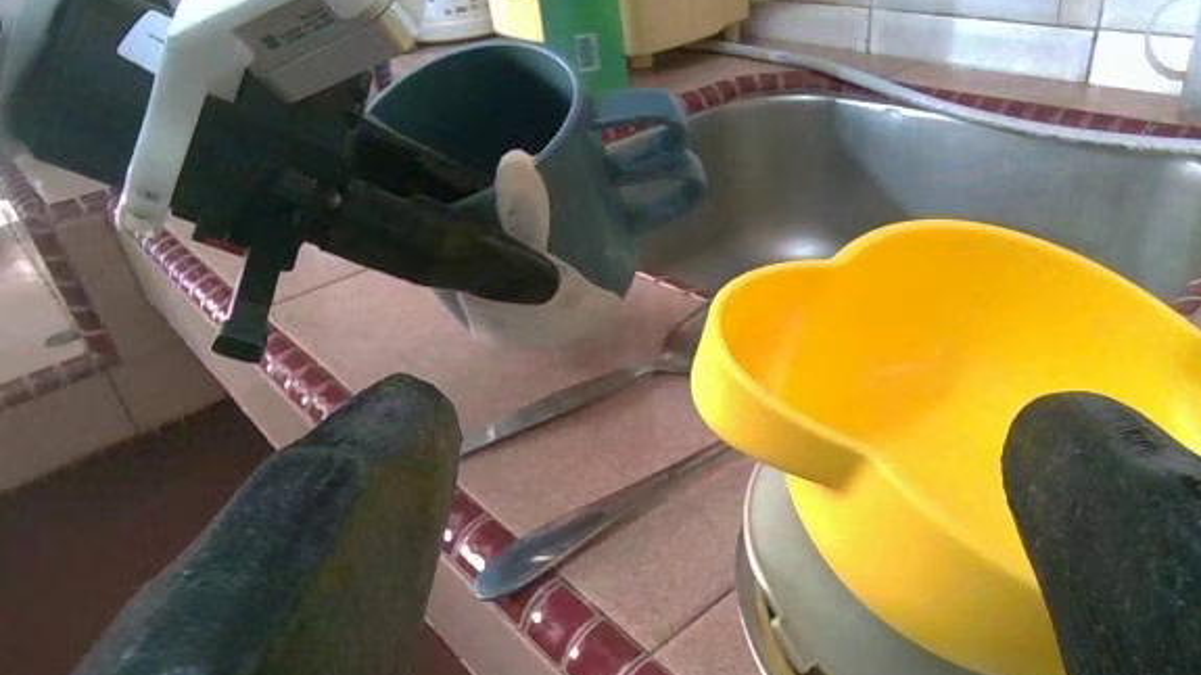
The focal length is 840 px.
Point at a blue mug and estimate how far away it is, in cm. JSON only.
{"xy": [493, 97], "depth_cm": 30.6}
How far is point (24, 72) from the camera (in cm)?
19.0
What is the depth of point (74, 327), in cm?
61.6
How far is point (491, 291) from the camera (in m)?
0.263
